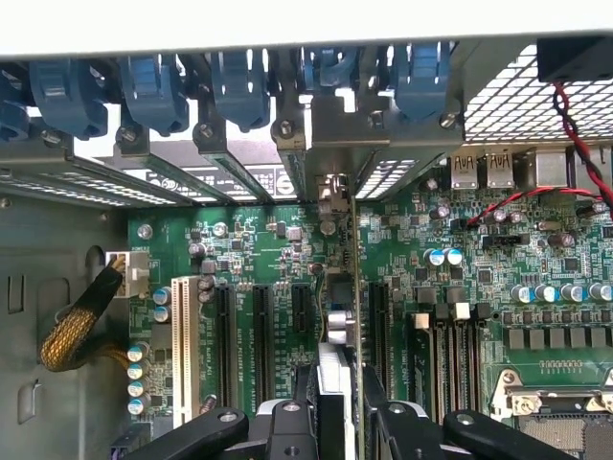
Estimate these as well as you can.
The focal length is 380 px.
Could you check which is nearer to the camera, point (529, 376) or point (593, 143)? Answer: point (593, 143)
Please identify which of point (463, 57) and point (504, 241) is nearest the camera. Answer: point (463, 57)
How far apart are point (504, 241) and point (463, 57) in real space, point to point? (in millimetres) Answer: 133 mm
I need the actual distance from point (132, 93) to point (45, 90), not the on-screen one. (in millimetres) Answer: 20 mm
